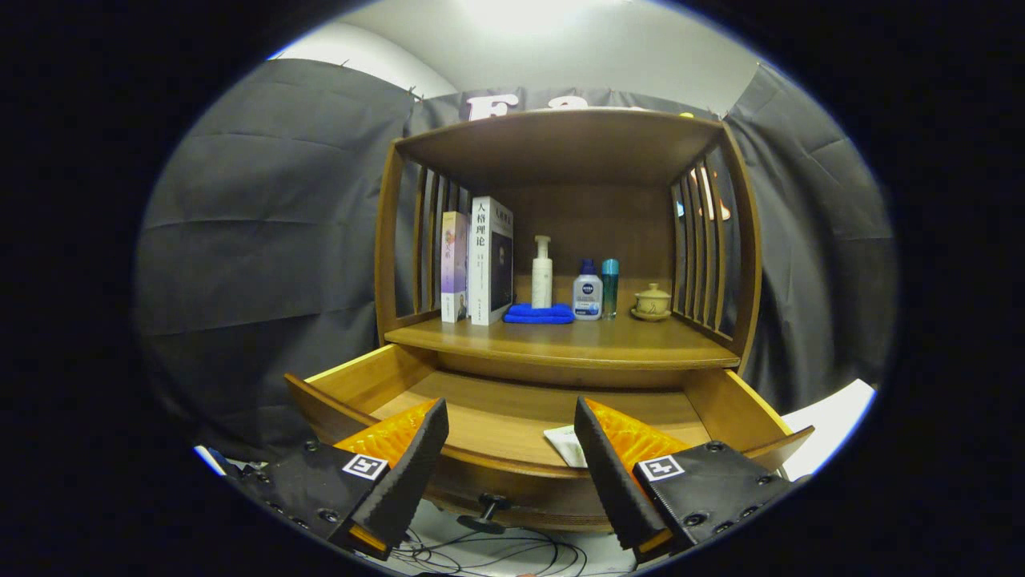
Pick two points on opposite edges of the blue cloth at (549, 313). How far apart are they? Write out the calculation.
Real size ≈ 12.5 cm
Edge pixels: (507, 313), (572, 313)
Size in pixels = 572 - 507 = 65 px
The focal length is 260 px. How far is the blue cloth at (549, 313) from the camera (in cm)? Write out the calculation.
Distance from the camera = focal length * real size / size in pixels = 260 * 12.5 / 65 = 50.0 cm
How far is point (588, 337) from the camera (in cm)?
39.7
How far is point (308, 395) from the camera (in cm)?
18.9
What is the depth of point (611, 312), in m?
0.54
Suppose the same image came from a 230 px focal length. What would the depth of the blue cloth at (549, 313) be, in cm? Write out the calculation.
Distance from the camera = focal length * real size / size in pixels = 230 * 12.5 / 65 = 44.2 cm
